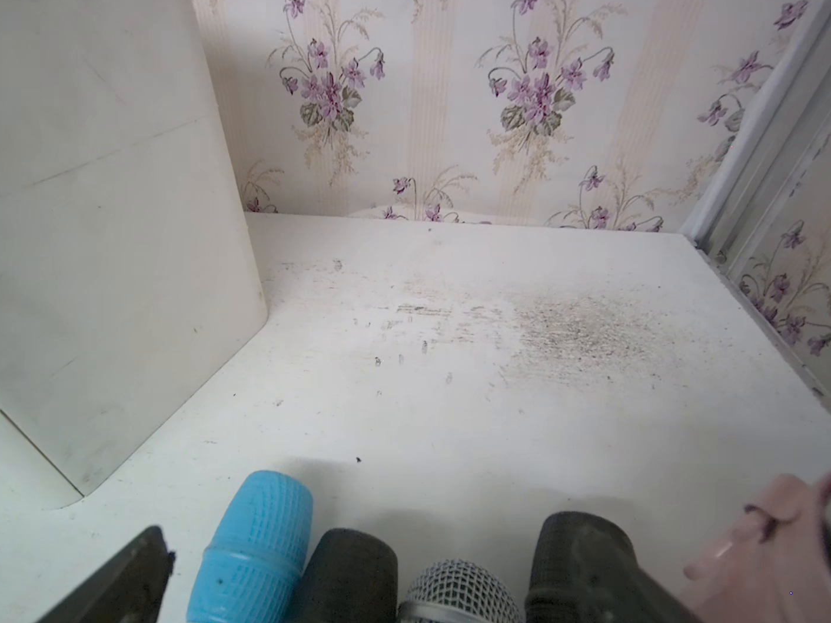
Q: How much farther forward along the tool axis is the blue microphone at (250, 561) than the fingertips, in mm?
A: Approximately 44 millimetres.
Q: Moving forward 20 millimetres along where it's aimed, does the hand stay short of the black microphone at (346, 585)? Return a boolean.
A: True
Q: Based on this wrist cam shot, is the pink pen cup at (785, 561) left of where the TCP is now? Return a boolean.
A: False
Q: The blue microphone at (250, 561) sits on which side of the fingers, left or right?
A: Left.
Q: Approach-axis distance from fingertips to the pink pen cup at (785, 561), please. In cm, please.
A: Approximately 0.5 centimetres.
